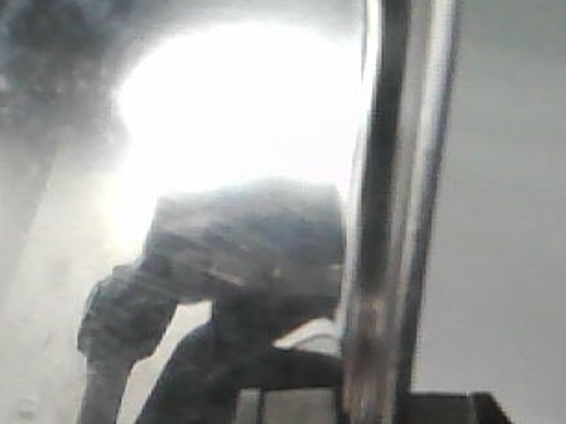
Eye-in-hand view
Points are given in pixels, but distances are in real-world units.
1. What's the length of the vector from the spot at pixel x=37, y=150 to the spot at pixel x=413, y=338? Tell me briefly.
Best guess: 8.3 cm.
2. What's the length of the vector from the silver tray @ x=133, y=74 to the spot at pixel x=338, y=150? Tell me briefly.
Best guess: 4.0 cm.
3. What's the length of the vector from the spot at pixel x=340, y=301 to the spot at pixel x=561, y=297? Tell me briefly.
Best guess: 141.1 cm.
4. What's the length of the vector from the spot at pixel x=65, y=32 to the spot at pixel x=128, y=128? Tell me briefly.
Best guess: 2.0 cm.
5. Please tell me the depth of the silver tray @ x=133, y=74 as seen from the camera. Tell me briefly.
Close to 16.8 cm.
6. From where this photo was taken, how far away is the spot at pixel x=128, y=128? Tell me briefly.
The camera is 16.5 cm from the spot at pixel x=128, y=128.
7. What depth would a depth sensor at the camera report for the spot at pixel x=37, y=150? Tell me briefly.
Looks like 16.9 cm.
